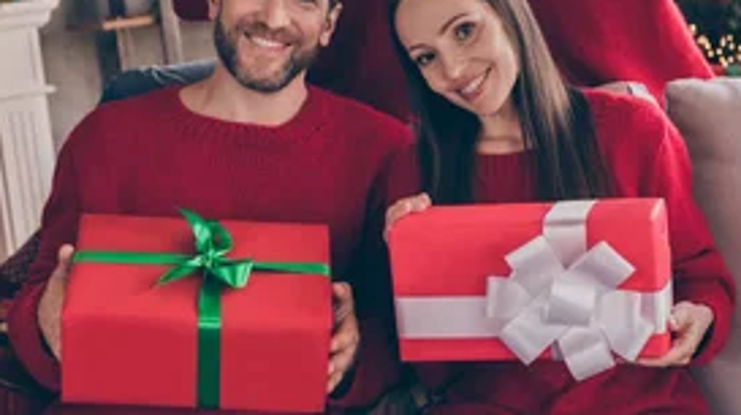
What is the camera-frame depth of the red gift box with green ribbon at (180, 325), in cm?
200.4
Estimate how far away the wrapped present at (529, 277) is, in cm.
197.1
